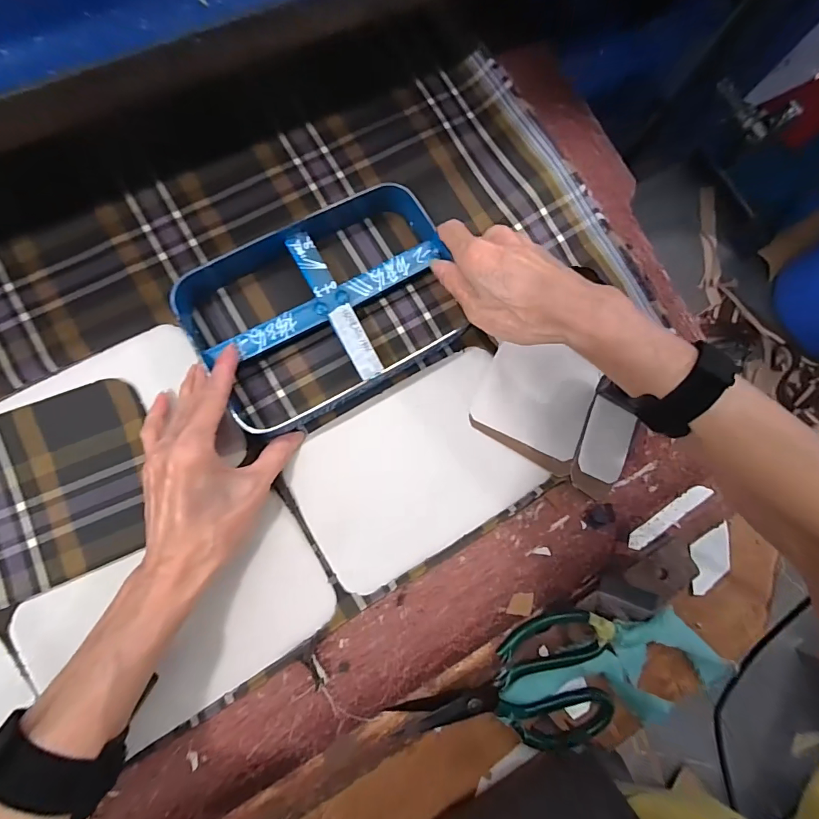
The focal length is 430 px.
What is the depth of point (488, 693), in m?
0.319
